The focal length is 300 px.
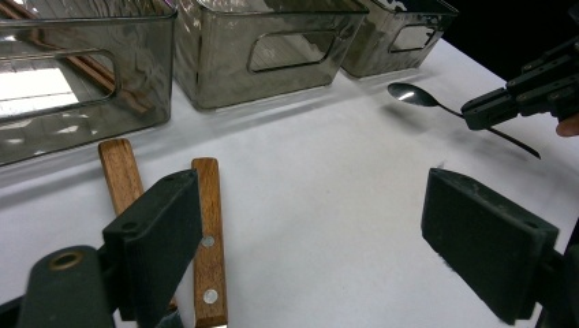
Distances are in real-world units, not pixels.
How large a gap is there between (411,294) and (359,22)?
0.697 ft

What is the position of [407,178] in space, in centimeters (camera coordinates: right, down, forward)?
(9.8, 1.2, 24.6)

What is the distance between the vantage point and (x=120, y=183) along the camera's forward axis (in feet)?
0.498

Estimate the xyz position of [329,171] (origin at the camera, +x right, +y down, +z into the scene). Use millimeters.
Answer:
(30, 5, 224)

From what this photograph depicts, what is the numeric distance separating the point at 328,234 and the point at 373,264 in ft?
0.107

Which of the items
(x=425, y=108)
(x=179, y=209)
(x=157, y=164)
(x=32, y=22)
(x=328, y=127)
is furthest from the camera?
(x=425, y=108)

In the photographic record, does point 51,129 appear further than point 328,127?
No

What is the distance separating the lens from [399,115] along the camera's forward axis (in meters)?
0.309

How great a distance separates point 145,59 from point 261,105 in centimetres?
10.6

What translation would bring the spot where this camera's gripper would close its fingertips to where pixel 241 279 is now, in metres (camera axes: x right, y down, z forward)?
(-0.035, 0.052, 0.039)

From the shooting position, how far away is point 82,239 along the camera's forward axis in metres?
0.141

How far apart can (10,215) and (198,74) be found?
0.413ft

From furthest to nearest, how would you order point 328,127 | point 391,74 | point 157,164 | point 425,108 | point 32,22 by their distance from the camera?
point 391,74 > point 425,108 > point 328,127 > point 157,164 > point 32,22

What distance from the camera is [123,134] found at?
0.613 feet

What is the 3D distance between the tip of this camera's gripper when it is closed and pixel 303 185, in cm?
9.4

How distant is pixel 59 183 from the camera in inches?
6.14

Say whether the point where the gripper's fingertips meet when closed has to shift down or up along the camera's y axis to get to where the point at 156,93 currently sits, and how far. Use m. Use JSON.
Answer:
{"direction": "up", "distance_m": 0.050}

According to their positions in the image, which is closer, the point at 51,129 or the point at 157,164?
the point at 51,129

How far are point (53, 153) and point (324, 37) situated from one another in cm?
20.5

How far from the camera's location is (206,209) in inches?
6.13

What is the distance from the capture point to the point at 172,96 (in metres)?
0.224

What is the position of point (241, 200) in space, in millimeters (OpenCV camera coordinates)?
(-30, 22, 183)

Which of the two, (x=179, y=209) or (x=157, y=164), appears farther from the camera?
(x=157, y=164)

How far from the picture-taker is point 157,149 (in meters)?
0.189

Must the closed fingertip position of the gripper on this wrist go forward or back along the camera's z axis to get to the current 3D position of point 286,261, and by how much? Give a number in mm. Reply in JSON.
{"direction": "forward", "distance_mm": 53}

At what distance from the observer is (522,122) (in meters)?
0.392

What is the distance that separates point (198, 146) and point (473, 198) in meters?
0.167
